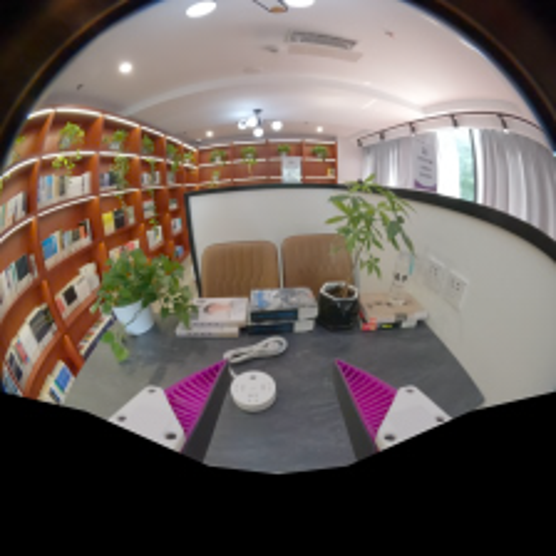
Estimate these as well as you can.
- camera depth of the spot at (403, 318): 0.62 m
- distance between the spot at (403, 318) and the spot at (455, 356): 0.23 m
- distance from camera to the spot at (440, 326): 0.55 m
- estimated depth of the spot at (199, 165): 4.24 m
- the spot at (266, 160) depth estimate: 4.28 m
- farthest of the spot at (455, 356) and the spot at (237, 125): the spot at (237, 125)
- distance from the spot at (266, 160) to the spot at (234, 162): 0.72 m
